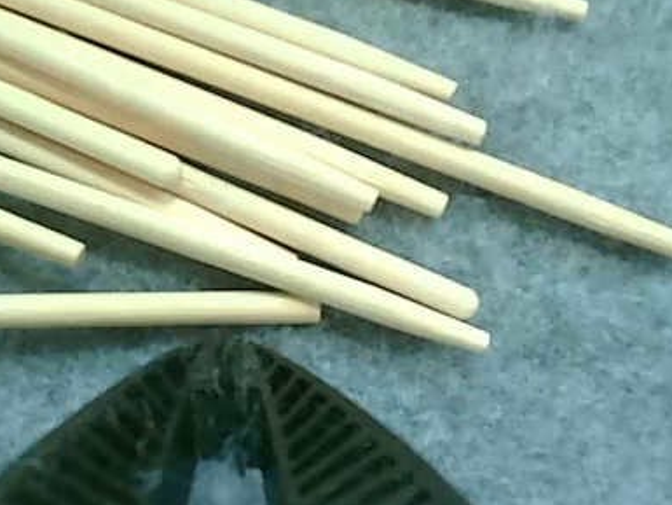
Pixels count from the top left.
Input: Let me know the depth of the surface at (388, 250). (in meters)
Output: 0.140 m
Input: What's the z-distance of the surface at (664, 427) from the camera, in meters?
Output: 0.143 m
Input: Give me the depth of the surface at (418, 42). (in meters)
Output: 0.144 m
Input: How much distance lies between the surface at (617, 152) and the surface at (48, 98), point to point, in meters?
Output: 0.101 m
